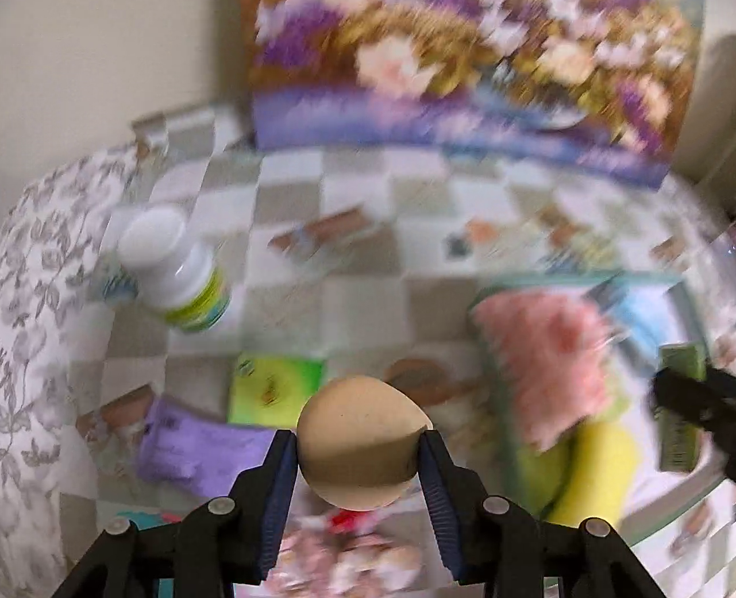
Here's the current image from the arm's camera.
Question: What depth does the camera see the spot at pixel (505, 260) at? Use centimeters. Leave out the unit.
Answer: 31.9

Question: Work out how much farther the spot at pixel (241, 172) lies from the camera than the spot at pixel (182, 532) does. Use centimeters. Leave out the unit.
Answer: 31.1

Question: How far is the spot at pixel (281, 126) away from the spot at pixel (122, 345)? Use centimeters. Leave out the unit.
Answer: 28.5

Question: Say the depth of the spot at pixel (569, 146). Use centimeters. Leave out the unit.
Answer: 38.7

